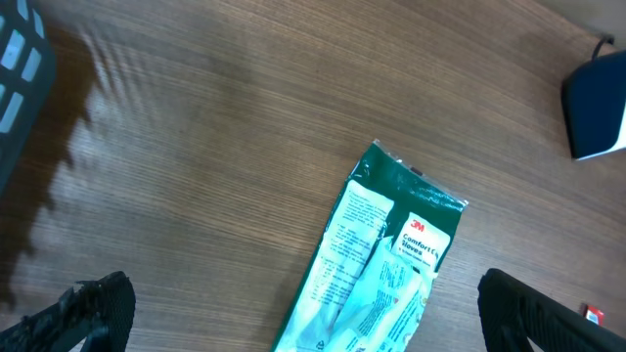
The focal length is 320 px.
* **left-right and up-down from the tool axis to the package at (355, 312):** 1.5in right, 6.4in down
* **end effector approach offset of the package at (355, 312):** 5.2in
